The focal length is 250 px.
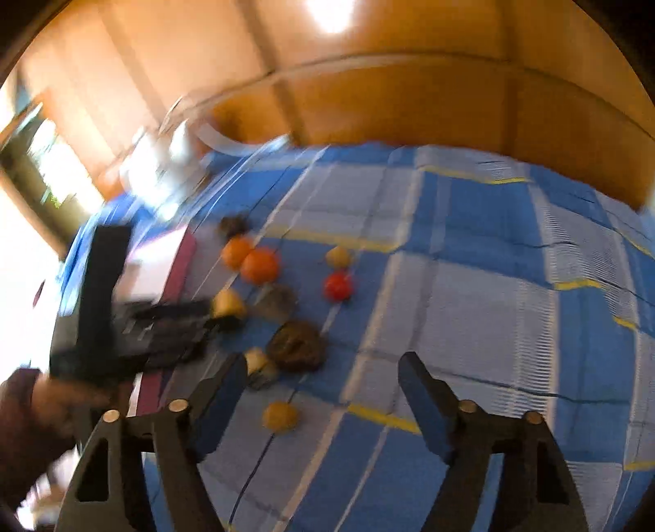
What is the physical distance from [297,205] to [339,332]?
0.193 meters

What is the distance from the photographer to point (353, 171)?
0.340 meters

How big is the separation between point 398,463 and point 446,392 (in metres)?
0.106

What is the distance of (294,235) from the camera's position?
295 millimetres

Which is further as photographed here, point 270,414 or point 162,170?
point 162,170

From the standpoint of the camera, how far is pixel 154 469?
0.164 m

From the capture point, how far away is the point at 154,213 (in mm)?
490

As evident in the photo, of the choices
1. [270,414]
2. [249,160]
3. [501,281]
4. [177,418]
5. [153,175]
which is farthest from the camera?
[249,160]

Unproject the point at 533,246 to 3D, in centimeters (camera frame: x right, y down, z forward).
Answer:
(22.7, -4.3, 19.8)

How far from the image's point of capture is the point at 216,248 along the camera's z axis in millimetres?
323

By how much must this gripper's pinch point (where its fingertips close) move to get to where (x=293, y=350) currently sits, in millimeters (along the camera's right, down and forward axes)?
(-23, 13, 60)

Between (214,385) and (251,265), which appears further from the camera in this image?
(251,265)

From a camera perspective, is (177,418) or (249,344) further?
(249,344)

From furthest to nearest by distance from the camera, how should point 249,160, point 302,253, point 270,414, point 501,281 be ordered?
point 249,160 → point 302,253 → point 501,281 → point 270,414

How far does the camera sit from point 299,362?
7.32 inches

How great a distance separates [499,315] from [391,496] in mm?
169

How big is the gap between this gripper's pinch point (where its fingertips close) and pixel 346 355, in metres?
0.076

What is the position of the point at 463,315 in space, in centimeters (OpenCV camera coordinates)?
(12.0, 2.5, 19.0)

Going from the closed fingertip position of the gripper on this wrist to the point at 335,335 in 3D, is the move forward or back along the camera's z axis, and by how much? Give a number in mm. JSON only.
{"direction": "forward", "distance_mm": 84}

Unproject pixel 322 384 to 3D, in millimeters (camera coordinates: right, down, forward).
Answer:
(0, 79, 191)

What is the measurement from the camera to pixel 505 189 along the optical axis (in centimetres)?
24.7

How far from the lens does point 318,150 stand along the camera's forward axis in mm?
406

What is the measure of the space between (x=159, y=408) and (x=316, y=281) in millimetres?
221

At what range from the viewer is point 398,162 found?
325 millimetres

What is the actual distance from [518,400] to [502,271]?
0.122 m

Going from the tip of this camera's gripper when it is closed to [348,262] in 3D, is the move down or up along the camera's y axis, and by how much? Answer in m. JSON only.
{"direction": "up", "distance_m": 0.059}

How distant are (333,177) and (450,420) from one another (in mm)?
344
